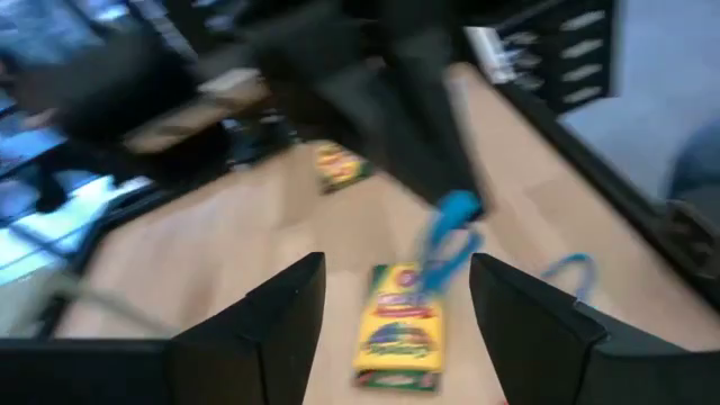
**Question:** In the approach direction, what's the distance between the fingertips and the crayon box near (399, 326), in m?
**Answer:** roughly 0.16 m

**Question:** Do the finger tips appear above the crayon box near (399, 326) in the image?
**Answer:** yes

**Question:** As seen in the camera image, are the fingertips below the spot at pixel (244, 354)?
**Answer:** no

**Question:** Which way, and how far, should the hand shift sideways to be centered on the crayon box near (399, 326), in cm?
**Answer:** 2 cm right

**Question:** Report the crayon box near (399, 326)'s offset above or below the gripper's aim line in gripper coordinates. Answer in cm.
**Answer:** 15 cm down

